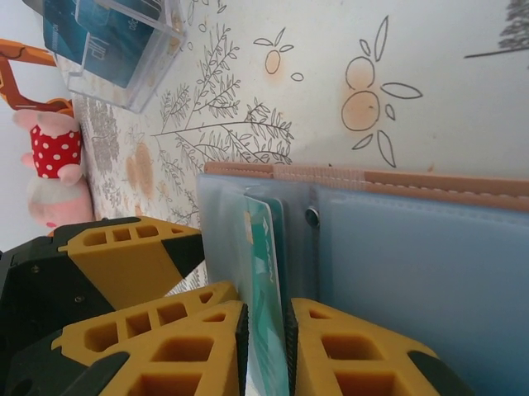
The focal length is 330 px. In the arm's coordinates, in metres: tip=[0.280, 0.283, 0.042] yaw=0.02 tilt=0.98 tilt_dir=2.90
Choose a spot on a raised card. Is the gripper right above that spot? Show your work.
Raised card: at (264, 247)
Spot straight below the gripper: (324, 292)
Error right in the image ≈ -0.019 m
Error up in the image ≈ 0.011 m
Image right, in the arm's axes = (cos(yaw), sin(yaw)) = (cos(0.02), sin(0.02)) = (1.000, 0.020)
Image up, in the arm's axes = (-sin(yaw), cos(yaw)) = (-0.020, 1.000)
Move = error right × image right + error up × image up = -0.019 × (1.000, 0.020) + 0.011 × (-0.020, 1.000) = (-0.019, 0.011) m
Target = tip + move = (0.280, 0.283) + (-0.019, 0.011) = (0.261, 0.294) m
Distance to move = √((-0.019)² + 0.011²) = 0.022 m
Lined up (within 0.02 m)? 0.022 ≥ 0.02, so no
